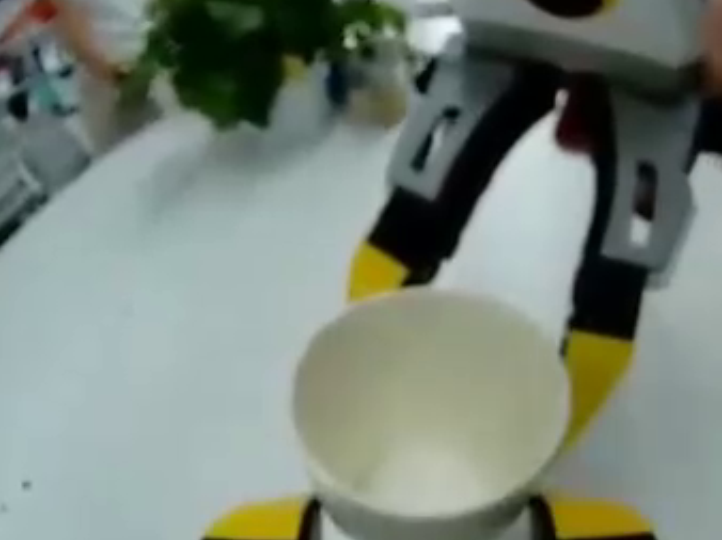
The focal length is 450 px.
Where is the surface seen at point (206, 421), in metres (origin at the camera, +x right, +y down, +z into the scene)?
(-0.104, 0.097, 0.274)

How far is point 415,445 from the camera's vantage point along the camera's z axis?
146 mm

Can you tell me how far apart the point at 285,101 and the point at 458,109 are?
499mm

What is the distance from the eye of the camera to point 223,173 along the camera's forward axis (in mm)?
619

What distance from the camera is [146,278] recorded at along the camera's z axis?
0.439 metres

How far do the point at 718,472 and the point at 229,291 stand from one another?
0.380 meters

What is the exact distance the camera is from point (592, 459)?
0.640 ft

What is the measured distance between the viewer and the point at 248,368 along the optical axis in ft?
1.000

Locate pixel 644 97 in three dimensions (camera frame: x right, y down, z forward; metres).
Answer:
(0.088, -0.058, 0.117)

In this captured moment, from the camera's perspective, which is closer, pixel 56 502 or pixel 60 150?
pixel 56 502

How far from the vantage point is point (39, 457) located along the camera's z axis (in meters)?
0.273

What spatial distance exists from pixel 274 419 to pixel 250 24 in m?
0.428

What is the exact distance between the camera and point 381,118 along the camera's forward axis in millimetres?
629

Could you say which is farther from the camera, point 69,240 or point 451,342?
point 69,240

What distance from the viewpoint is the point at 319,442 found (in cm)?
12.5

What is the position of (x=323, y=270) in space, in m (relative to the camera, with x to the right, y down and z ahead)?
(-0.031, 0.000, 0.377)

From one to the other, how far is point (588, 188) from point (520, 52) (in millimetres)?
315

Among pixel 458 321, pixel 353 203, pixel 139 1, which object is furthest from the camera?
pixel 139 1

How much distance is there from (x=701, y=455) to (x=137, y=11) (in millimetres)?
1570

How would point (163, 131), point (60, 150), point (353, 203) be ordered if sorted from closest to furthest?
point (353, 203)
point (163, 131)
point (60, 150)

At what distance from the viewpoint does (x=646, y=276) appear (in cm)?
11.5

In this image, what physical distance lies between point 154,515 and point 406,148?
0.798ft

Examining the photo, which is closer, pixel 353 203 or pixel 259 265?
pixel 259 265
